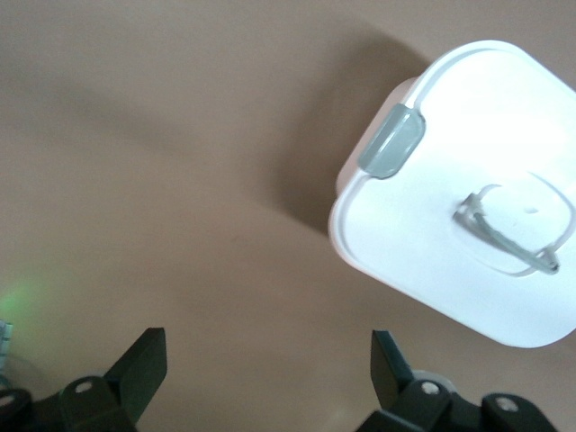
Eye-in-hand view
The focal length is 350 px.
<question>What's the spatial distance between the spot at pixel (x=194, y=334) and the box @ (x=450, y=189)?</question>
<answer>The spot at pixel (x=194, y=334) and the box @ (x=450, y=189) are 45.7 centimeters apart.</answer>
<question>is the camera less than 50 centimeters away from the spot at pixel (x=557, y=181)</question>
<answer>yes</answer>
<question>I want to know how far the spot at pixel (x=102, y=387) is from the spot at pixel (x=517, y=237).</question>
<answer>Straight-line distance, the spot at pixel (x=102, y=387) to the spot at pixel (x=517, y=237): 39.6 centimeters.</answer>
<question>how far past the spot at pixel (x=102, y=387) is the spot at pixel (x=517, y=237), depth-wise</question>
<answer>Along the optical axis, the spot at pixel (x=517, y=237) lies beyond the spot at pixel (x=102, y=387) by 25.9 centimeters.</answer>
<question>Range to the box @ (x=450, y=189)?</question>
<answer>The camera sees the box @ (x=450, y=189) at a depth of 34.2 centimeters.</answer>
